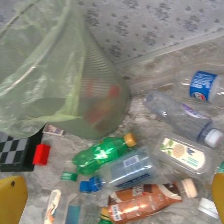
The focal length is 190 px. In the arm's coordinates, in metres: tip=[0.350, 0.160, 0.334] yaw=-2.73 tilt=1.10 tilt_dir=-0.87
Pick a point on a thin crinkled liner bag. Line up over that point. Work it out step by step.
Thin crinkled liner bag: pixel (5, 117)
Where the gripper would land: (210, 219)
Gap right in the picture ~ -0.231 m
Gap up in the picture ~ 0.138 m
Picture right, in the arm's axes = (cos(yaw), sin(yaw)) = (cos(-2.73), sin(-2.73)) = (-0.916, -0.400)
Picture up, in the arm's axes = (-sin(yaw), cos(yaw)) = (0.400, -0.916)
Move = gap right * picture right + gap up * picture up = -0.231 * (-0.916, -0.400) + 0.138 * (0.400, -0.916) = (0.267, -0.034) m
Goal = tip + move = (0.350, 0.160) + (0.267, -0.034) = (0.617, 0.126) m
Distance to move = sqrt(0.267**2 + (-0.034)**2) = 0.269 m
Lined up before the move (within 0.02 m)? 0.269 >= 0.02, so no
